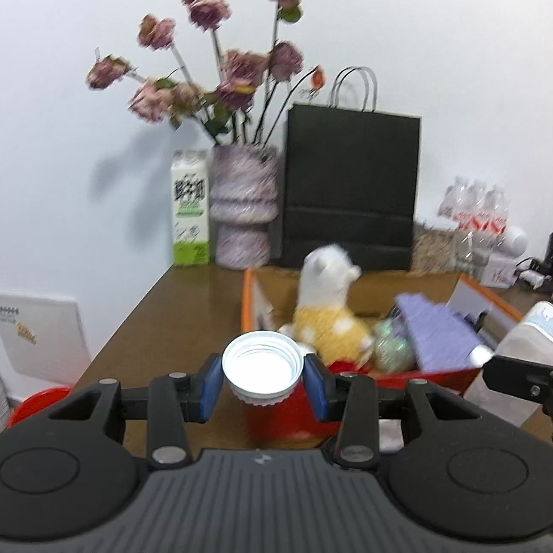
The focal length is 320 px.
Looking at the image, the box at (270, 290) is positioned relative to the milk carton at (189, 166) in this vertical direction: down.
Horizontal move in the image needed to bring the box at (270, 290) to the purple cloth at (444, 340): right.
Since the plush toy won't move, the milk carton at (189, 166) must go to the right in the image to meet it.
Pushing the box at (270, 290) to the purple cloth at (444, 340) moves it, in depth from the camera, closer
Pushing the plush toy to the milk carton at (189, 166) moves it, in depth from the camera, farther
